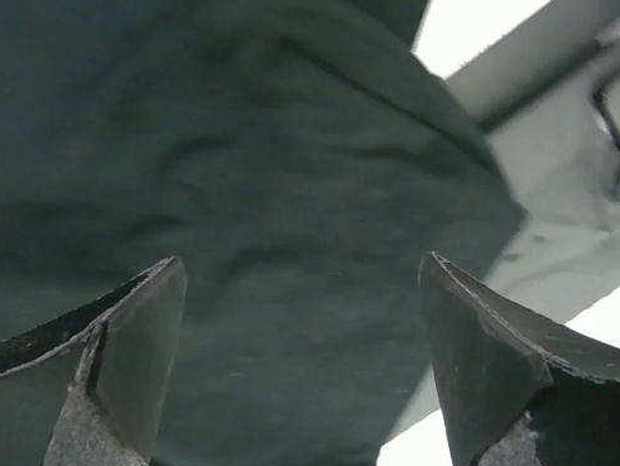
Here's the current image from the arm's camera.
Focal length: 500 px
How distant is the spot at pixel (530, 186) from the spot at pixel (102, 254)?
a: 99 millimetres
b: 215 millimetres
b
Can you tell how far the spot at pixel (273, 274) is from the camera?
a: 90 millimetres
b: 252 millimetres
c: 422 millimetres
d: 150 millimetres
b
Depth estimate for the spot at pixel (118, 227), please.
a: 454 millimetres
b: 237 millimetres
b
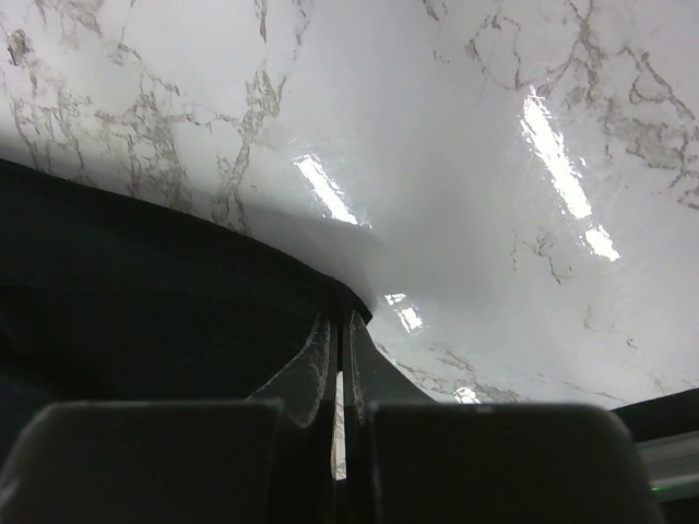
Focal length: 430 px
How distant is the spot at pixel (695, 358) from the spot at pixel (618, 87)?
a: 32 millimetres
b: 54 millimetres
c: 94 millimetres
c
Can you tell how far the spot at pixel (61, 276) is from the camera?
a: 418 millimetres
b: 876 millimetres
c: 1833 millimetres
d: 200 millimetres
d
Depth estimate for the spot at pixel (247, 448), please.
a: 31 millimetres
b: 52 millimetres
a
